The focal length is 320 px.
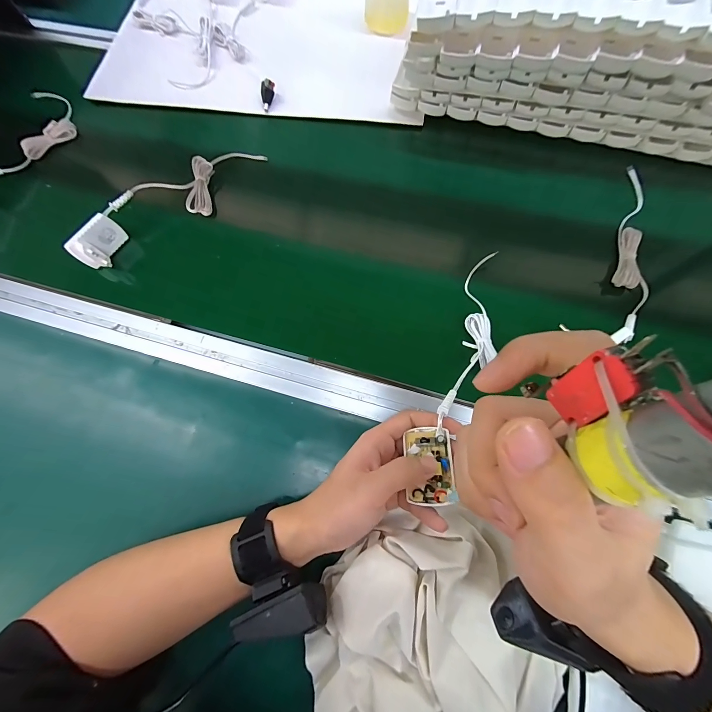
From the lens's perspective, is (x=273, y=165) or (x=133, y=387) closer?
(x=133, y=387)

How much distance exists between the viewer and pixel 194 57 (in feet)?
1.65

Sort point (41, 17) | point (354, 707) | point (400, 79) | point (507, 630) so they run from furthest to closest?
point (41, 17), point (400, 79), point (354, 707), point (507, 630)

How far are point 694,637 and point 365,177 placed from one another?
20.51 inches

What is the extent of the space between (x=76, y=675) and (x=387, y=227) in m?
0.55

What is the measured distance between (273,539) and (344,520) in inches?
2.38

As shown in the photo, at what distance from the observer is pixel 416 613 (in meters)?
0.25

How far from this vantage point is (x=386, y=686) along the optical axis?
0.24 m

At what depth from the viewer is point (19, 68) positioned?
32.04 inches

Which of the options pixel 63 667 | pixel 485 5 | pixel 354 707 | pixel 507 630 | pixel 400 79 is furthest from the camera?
pixel 400 79

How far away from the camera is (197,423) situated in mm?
342

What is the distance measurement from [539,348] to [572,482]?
0.152 feet

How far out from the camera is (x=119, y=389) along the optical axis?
35.8 centimetres

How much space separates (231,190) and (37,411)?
40.6 cm

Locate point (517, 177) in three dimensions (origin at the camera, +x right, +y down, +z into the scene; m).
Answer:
(0.233, -0.257, 0.462)

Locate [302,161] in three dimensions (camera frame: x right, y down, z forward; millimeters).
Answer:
(-76, -275, 455)

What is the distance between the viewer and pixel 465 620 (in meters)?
0.26

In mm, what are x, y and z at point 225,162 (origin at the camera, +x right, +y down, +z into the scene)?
(-179, -266, 441)

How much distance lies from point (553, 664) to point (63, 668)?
0.35 meters

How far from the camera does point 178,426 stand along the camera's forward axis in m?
0.34

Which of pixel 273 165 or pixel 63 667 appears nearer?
pixel 63 667

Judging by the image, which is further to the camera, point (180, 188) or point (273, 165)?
point (273, 165)

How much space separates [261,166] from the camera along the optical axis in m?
0.45
